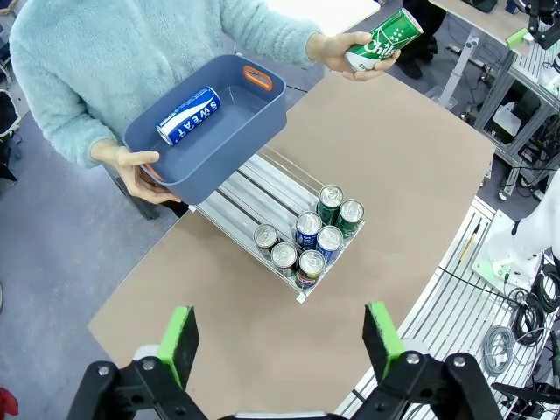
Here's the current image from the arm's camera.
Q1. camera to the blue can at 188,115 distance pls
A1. About 0.579 meters

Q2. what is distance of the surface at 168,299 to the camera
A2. About 0.716 meters

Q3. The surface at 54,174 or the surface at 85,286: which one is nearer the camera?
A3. The surface at 85,286

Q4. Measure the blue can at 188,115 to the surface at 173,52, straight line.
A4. About 0.165 meters

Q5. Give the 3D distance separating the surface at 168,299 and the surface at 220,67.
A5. About 0.552 meters

